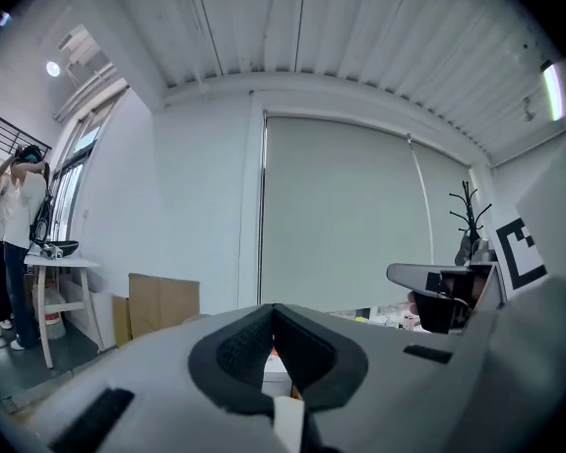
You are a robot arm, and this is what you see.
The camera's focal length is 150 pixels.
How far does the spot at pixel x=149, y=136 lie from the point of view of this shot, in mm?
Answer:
1010
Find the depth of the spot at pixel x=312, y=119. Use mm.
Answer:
1331
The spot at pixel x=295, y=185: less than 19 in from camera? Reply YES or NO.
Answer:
NO
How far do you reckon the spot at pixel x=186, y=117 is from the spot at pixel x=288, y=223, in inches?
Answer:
55.0
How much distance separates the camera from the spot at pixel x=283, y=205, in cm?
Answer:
117.9
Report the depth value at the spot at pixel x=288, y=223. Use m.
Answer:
1.160
